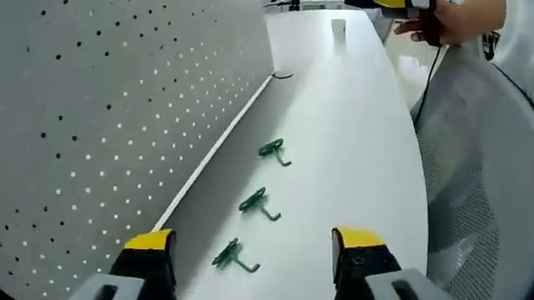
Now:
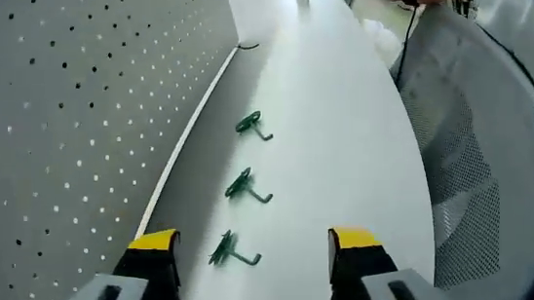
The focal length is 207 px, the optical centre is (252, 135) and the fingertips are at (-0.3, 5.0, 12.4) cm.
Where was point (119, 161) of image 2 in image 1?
[138, 177]
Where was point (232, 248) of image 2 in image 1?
[236, 254]
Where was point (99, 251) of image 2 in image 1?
[106, 251]
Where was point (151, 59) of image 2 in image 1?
[190, 81]
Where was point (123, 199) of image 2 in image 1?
[136, 210]
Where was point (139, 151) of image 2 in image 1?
[159, 171]
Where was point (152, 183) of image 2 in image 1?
[167, 201]
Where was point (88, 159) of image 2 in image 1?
[110, 170]
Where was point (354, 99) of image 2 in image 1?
[371, 135]
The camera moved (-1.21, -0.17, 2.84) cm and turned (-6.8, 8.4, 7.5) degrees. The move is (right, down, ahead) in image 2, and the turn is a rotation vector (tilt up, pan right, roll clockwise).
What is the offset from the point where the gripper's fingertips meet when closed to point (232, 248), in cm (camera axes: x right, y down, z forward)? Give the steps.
Same point in image 1: (236, 254)
Lens distortion: too large to triangulate
Depth ≈ 19.6 cm
Right of the camera ≈ -2.1 cm
Down from the camera ≈ 12.0 cm
Offset = (right, down, depth) - fingertips = (-2.1, 12.0, 19.6) - (-0.3, 5.0, 12.4) = (-1.8, 7.0, 7.2) cm
Would the fingertips close on that exact spot? no
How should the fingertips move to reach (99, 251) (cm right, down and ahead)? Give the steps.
Same point in image 1: (106, 251)
Lens distortion: too large to triangulate
Depth ≈ 15.2 cm
Right of the camera ≈ -16.7 cm
Down from the camera ≈ 12.8 cm
Offset = (right, down, depth) - fingertips = (-16.7, 12.8, 15.2) - (-0.3, 5.0, 12.4) = (-16.4, 7.8, 2.8) cm
Would the fingertips close on that exact spot? no
